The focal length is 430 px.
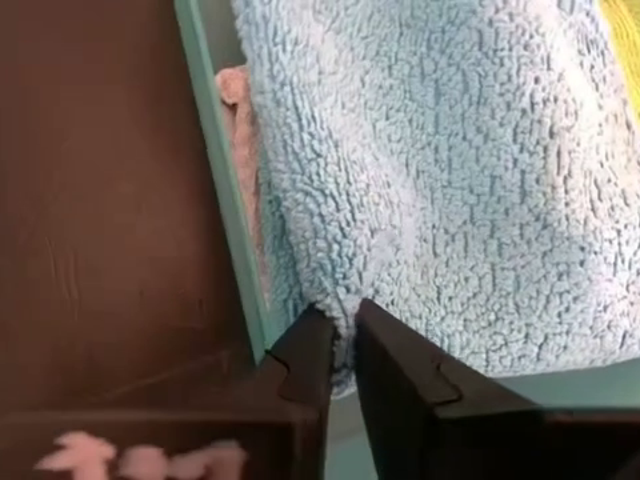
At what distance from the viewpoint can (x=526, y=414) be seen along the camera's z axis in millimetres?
38

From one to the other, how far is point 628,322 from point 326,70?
0.116 metres

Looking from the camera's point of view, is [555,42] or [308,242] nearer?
[308,242]

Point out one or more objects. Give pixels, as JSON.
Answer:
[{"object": "tray wall", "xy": [223, 200]}]

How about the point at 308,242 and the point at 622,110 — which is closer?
the point at 308,242

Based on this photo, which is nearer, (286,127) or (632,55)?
(286,127)

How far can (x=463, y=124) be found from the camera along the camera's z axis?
0.130 meters

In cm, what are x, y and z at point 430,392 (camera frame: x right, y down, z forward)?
(1.5, 2.2, 6.1)

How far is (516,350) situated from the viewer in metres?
0.125

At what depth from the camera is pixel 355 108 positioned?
4.89 inches

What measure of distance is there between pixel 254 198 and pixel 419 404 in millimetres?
76

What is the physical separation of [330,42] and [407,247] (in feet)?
0.209

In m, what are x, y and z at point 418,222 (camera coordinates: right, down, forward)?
(0.028, -0.005, 0.125)

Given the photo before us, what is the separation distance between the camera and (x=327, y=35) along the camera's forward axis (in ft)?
0.411

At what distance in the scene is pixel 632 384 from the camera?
0.152 m

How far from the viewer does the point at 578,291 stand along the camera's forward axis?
0.420 ft

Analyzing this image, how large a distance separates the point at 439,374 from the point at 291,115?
2.93 inches

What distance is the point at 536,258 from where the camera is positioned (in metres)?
0.128
